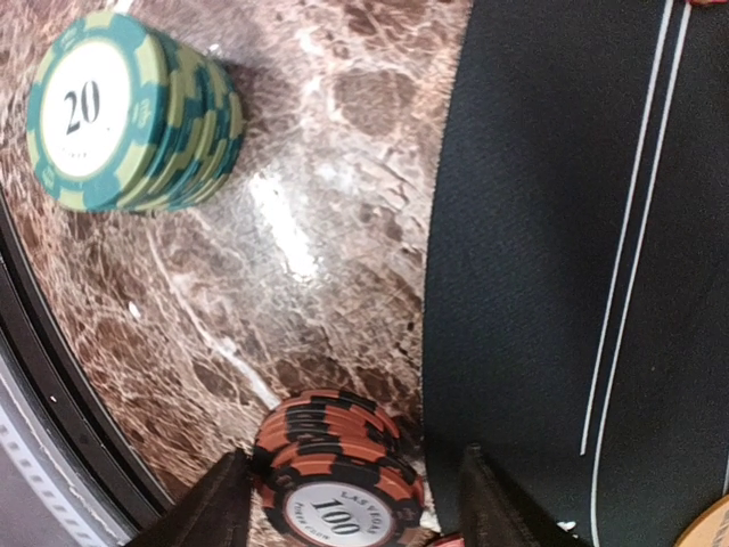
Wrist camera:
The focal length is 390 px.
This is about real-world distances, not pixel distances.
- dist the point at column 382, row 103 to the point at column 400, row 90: 5 millimeters
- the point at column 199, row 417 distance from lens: 109 millimeters
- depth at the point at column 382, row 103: 78 millimeters
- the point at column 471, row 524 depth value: 78 millimeters
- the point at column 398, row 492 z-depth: 74 millimeters
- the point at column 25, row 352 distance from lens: 120 millimeters
